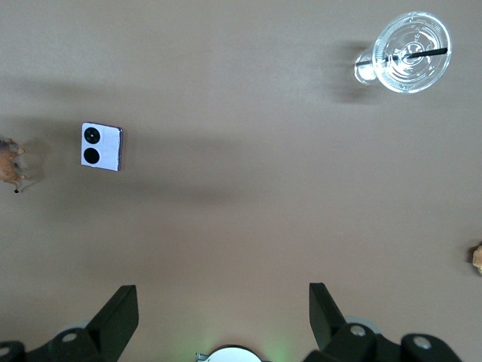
[request] Width across the phone, please.
[reply] Approx. 7.9 centimeters
